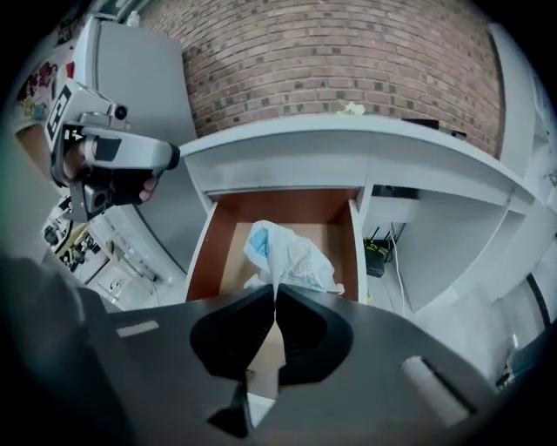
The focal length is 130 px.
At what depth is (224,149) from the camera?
7.08 inches

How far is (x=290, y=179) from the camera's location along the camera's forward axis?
7.87 inches

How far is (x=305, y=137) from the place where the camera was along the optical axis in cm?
15.4

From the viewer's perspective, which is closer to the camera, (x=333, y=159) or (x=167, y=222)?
(x=333, y=159)

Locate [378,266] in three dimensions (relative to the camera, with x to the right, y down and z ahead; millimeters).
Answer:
(341, 155, 369)

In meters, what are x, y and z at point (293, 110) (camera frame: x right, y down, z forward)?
(0.079, -0.540, 0.525)

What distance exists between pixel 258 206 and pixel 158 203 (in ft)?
1.578

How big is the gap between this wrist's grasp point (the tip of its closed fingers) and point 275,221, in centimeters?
22.7

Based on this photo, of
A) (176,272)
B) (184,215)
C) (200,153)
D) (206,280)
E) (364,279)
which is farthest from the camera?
(184,215)

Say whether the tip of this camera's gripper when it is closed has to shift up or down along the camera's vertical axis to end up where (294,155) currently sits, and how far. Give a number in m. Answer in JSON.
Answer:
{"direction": "up", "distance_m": 0.146}

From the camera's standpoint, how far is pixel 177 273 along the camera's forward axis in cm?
51.1

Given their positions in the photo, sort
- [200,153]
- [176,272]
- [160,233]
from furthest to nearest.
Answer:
[176,272] > [160,233] > [200,153]

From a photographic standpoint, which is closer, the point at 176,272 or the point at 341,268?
the point at 341,268

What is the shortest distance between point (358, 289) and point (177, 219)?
0.702 meters

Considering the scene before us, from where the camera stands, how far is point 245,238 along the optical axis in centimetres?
33.2

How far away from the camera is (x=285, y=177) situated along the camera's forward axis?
7.81 inches

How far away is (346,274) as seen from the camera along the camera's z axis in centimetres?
21.1

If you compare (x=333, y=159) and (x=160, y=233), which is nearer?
(x=333, y=159)

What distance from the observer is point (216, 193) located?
0.256 m

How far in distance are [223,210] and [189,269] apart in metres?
0.152

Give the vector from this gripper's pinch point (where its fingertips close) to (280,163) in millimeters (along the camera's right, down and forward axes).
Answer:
(12, -139, 79)

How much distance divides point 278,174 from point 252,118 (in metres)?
0.625

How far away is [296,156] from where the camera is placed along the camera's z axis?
173 millimetres

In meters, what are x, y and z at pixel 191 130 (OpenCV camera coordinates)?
(-0.510, -0.537, 0.600)

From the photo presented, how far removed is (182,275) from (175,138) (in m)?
0.698

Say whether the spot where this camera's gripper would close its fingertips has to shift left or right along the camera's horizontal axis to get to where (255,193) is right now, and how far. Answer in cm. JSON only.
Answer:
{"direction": "left", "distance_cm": 3.4}

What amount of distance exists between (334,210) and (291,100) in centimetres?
61.2
